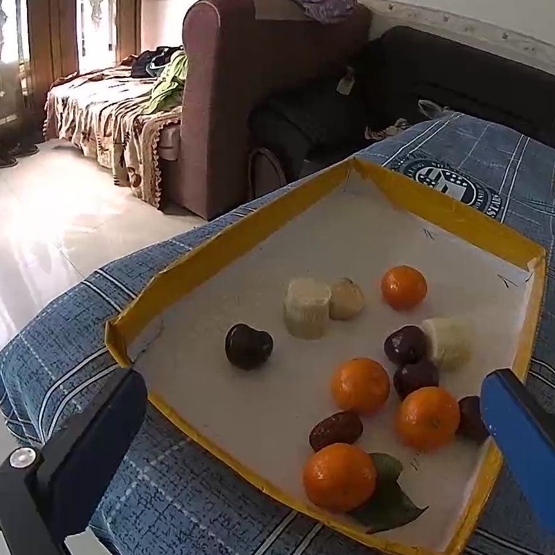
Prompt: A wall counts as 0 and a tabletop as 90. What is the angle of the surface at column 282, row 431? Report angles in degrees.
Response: Approx. 88 deg

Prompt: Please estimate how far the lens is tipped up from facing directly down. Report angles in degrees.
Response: Approx. 47 deg

